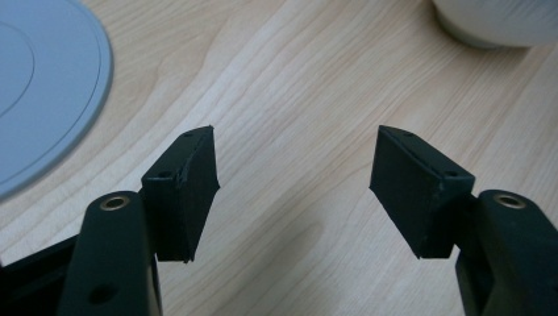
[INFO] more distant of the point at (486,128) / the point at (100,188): point at (486,128)
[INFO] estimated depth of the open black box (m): No open black box visible.
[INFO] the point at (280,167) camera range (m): 0.151
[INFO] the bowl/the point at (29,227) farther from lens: bowl
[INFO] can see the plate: Yes.
